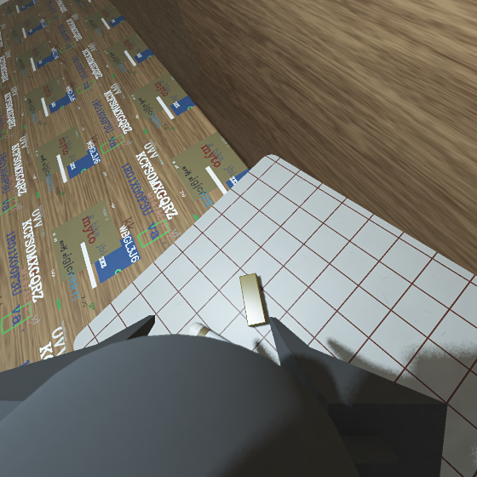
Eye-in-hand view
Depth-wise, along the approach, the block lies in front of the fingers by one hundred forty-five millimetres.
Looking through the wrist camera, the vertical separation between the gripper's forward line and point (85,212) is sixty-seven millimetres up.
Measured left/right from the fingertips, the block sits thirty-four millimetres right.
My fingers reach point (293,199) once I move one hundred millimetres right, eighty-four millimetres up and two hundred nineteen millimetres forward.
Ignoring sideways offset, point (85,212) is ahead of the fingertips along the gripper's axis by three hundred millimetres.
